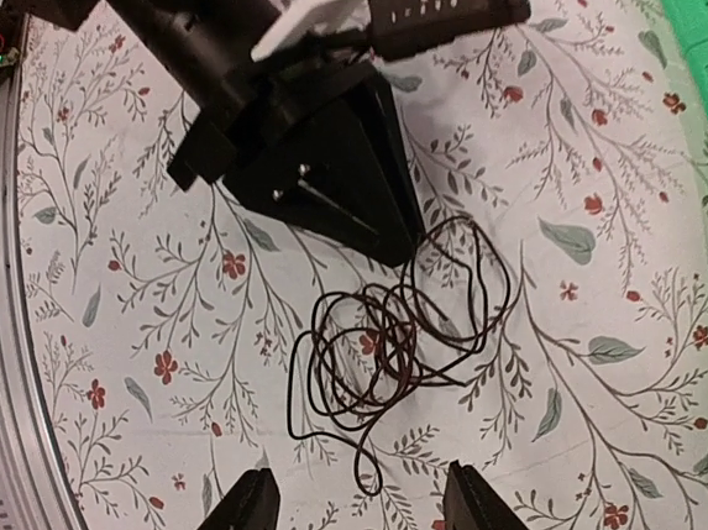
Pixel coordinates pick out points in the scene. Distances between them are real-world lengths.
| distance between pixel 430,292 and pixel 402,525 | 12.1 centimetres. |
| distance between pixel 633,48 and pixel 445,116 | 14.4 centimetres. |
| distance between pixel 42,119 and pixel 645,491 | 52.1 centimetres. |
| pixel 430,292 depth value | 20.6 centimetres. |
